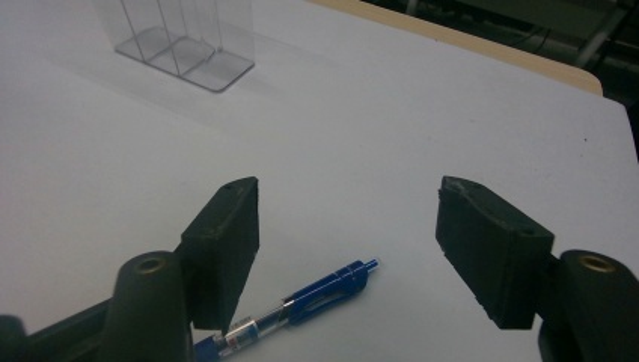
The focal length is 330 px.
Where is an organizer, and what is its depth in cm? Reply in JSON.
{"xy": [187, 36], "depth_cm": 25.1}
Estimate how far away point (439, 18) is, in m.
1.774
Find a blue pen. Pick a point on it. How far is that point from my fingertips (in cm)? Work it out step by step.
Where the fingertips would meet: pixel (344, 199), depth ~ 11.2 cm
Blue pen: pixel (339, 284), depth ~ 17.6 cm
Ahead = object depth - fingertip depth = 17.6 - 11.2 = 6.4 cm
Right of the fingertips ~ 0.2 cm
Down from the fingertips ~ 4.9 cm
Straight-line distance = sqrt(ahead**2 + right**2 + down**2) = sqrt(6.4**2 + 0.2**2 + 4.9**2) = 8.1 cm
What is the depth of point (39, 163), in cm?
22.1
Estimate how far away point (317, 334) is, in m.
0.169
